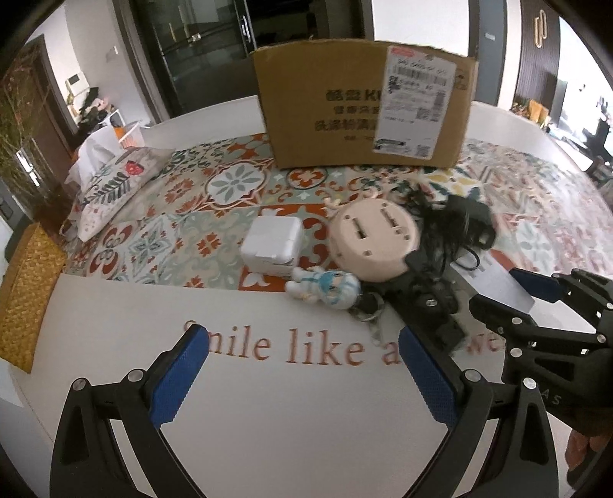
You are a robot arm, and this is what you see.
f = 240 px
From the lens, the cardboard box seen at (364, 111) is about 202mm away.
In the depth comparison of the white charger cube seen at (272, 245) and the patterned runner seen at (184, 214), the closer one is the white charger cube.
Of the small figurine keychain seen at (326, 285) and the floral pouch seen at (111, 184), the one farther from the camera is the floral pouch.
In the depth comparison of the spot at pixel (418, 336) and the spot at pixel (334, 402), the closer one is the spot at pixel (418, 336).
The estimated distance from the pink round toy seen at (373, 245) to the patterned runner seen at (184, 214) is 228mm.
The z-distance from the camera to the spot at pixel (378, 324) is 161mm.
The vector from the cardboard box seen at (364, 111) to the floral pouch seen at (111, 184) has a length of 384mm.
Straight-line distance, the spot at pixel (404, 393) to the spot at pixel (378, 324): 55mm.
